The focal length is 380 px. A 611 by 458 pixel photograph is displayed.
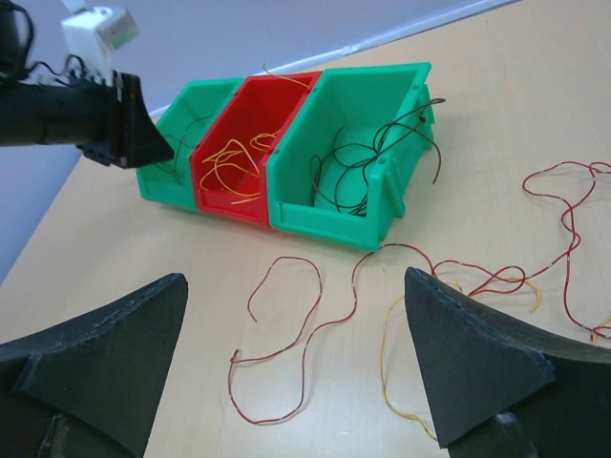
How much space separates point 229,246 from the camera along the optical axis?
44.1 cm

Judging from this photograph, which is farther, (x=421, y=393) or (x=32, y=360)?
(x=421, y=393)

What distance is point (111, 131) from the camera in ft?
1.265

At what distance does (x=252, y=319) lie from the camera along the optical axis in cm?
37.2

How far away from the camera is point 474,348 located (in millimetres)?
88

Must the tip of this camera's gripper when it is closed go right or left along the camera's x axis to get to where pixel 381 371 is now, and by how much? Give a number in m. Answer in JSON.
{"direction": "right", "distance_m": 0.063}

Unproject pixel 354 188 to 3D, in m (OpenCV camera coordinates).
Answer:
(0.051, -0.047, 0.406)

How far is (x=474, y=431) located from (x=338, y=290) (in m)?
0.262

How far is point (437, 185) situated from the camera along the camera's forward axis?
36.9 centimetres

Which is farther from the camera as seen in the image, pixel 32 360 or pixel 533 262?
pixel 533 262

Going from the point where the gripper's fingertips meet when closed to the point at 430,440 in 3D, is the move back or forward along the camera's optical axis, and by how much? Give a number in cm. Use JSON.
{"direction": "forward", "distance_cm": 10.6}

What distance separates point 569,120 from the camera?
0.348m

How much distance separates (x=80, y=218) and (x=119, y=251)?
0.534ft

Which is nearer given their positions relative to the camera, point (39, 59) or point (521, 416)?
point (521, 416)

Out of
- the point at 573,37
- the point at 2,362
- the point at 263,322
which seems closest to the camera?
the point at 2,362

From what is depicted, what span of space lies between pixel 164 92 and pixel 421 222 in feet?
1.923

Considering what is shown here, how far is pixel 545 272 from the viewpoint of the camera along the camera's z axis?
0.284 metres

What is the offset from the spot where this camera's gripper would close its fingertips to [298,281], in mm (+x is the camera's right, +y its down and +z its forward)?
(-4, 29, 225)

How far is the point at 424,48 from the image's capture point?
1.639 feet

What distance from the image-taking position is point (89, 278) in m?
0.523

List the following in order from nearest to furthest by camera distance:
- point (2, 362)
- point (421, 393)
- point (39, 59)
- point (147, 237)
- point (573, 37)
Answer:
point (2, 362) → point (421, 393) → point (573, 37) → point (147, 237) → point (39, 59)

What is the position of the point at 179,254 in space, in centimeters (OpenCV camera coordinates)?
(-15.9, 2.8, 47.0)

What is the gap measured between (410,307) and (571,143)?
29.7 centimetres

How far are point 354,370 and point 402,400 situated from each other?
43 mm

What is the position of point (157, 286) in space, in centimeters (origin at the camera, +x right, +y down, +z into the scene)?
(-5.0, 1.8, 12.4)

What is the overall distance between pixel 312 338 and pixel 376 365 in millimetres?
63

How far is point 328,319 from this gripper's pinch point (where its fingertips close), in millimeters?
199
